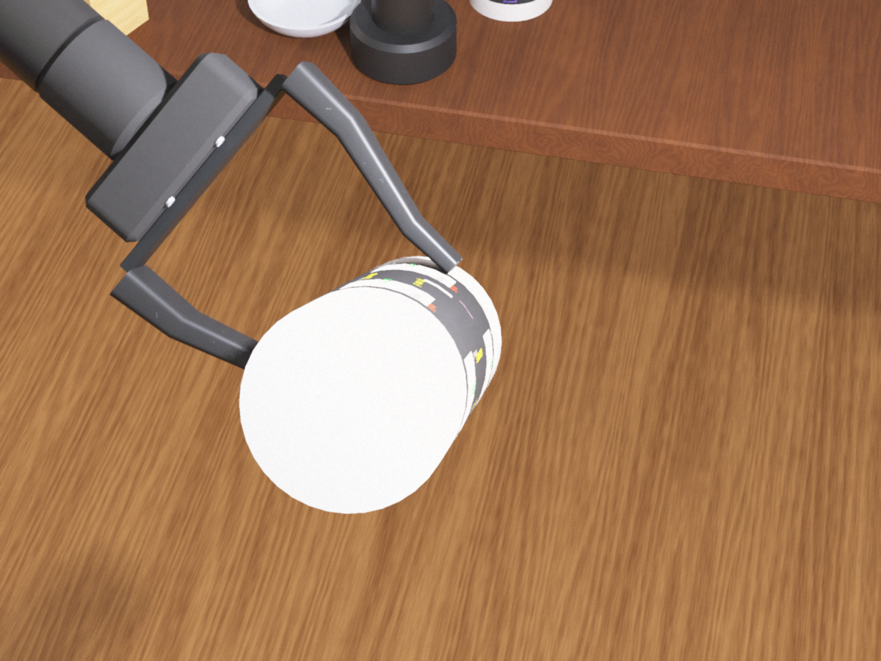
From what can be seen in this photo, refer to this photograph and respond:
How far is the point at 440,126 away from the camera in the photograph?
4.028 feet

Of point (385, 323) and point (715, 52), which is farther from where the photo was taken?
point (715, 52)

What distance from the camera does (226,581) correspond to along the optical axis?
6.432 feet

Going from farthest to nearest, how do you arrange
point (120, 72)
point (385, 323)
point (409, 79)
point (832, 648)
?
point (832, 648) → point (409, 79) → point (120, 72) → point (385, 323)

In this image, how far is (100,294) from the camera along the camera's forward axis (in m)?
2.275

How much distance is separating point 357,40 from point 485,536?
35.56 inches

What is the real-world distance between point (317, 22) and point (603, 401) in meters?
0.968

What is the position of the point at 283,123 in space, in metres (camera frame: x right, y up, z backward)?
(-0.227, 0.298, -2.516)

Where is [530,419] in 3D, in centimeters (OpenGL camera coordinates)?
(11.0, -10.9, -212.7)

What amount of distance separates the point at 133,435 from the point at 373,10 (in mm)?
1008

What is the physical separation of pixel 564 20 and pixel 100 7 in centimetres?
33.6

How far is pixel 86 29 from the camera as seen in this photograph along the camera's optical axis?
0.742m

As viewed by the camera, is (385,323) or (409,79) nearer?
(385,323)

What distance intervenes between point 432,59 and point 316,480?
0.656 m

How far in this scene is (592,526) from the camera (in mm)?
2014

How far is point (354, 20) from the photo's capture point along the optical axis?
123.1 cm

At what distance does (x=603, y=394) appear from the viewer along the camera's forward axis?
2156mm

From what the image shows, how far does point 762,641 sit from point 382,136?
95.7cm

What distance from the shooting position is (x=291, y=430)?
24.10 inches

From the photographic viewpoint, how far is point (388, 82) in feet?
4.036

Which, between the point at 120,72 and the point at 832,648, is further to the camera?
the point at 832,648

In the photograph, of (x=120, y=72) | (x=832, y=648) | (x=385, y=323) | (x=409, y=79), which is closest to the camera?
(x=385, y=323)

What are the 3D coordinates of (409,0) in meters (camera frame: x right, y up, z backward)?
(-0.021, 0.227, -1.198)
